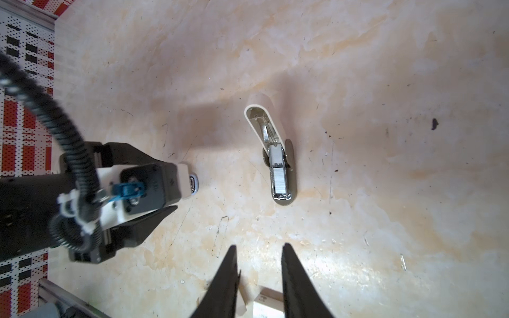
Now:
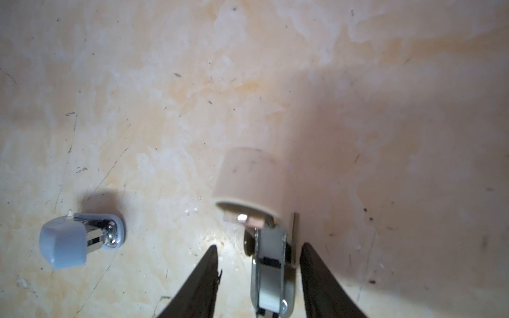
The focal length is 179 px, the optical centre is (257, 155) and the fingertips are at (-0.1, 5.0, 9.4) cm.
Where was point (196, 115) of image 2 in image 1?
[233, 107]
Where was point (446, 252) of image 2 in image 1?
[370, 142]
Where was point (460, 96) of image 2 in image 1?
[360, 63]
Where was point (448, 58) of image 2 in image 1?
[351, 48]
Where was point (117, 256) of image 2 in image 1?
[194, 200]
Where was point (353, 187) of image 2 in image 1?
[318, 122]
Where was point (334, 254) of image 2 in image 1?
[314, 161]
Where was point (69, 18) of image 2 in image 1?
[162, 74]
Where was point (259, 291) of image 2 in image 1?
[274, 184]
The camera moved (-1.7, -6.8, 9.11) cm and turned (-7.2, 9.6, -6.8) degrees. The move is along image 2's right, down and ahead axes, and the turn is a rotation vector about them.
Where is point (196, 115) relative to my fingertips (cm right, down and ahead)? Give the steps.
In image 1: (233, 107)
Lens distortion: small
Without the rotation = (233, 107) rotated by (7.2, -9.6, 6.8) degrees = (208, 75)
Disparity in y = 75 - 115 = -40 px
Pixels from centre = 75 - 155 = -80 px
Depth = (focal length * move down - pixels from centre * move ahead) / disparity = (179 * (-6.8) - (-80) * 9.11) / (-40) = (-1217.2 - (-728.8)) / (-40) = -488.4 / (-40) = 12.2 cm
Right of the camera = (x - centre x) * depth / focal length = (196 - 257) * 12.2 / 179 = -4.2 cm
Down from the camera = (y - centre y) * depth / focal length = (115 - 155) * 12.2 / 179 = -2.7 cm
Offset = (right, down, depth) - fingertips = (-4.2, -2.7, 12.2) - (-0.1, 5.0, 9.4) = (-4.1, -7.7, 2.8) cm
Would closing now pinch that exact spot? no
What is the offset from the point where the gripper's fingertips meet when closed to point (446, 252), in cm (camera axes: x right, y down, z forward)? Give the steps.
In image 1: (370, 142)
Lens distortion: small
Without the rotation = (370, 142) rotated by (7.2, -9.6, 6.8) degrees = (335, 132)
Disparity in y = 132 - 252 = -120 px
Pixels from centre = 132 - 155 = -23 px
Depth = (focal length * move down - pixels from centre * move ahead) / disparity = (179 * (-6.8) - (-23) * 9.11) / (-120) = (-1217.2 - (-209.53)) / (-120) = -1007.67 / (-120) = 8.4 cm
Right of the camera ≈ 8.9 cm
Down from the camera ≈ 4.3 cm
Offset = (right, down, depth) - fingertips = (8.9, 4.3, 8.4) - (-0.1, 5.0, 9.4) = (9.0, -0.7, -1.0) cm
Would closing now pinch that exact spot? no
